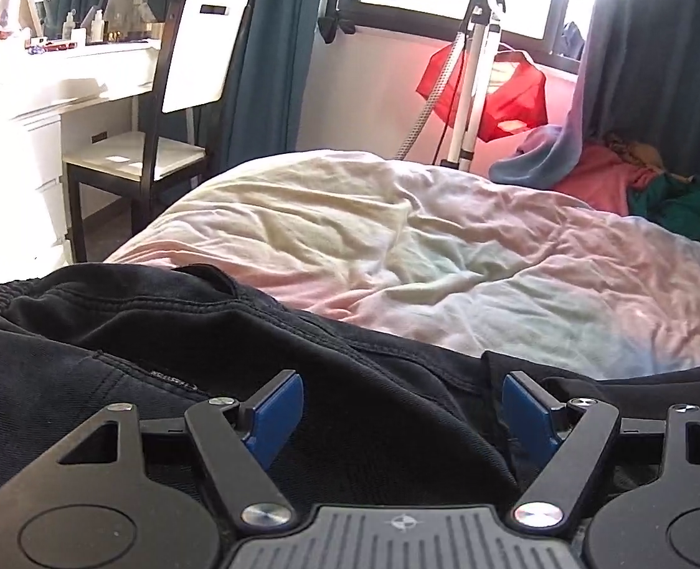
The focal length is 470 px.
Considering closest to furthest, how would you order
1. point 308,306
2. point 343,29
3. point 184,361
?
1. point 184,361
2. point 308,306
3. point 343,29

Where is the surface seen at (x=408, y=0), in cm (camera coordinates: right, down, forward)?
(20.8, -113.4, 160.5)

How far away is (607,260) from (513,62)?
92.8cm

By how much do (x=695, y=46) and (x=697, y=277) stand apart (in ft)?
4.41

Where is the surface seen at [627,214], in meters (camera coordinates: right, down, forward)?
(0.797, -0.199, 1.162)

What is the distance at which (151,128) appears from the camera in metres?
1.13

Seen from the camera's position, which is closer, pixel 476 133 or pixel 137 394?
pixel 137 394

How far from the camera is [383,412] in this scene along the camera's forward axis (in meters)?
0.23

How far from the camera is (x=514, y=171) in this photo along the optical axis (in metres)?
1.35

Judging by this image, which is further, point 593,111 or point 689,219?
point 593,111

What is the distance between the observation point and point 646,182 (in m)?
1.26

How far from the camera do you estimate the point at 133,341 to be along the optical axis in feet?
0.84

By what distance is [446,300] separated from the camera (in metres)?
0.42

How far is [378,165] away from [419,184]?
2.38 inches

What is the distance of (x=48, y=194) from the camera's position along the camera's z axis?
1.00 metres

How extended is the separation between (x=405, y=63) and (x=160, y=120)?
948mm

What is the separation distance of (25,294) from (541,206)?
64.2 cm

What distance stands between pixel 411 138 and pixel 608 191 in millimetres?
630

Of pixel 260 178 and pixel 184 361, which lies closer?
pixel 184 361

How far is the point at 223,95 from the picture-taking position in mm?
1385

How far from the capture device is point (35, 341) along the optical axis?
211 millimetres

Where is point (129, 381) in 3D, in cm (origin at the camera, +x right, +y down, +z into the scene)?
(-11.3, 4.9, 21.3)

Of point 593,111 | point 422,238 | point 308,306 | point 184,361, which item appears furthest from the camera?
point 593,111
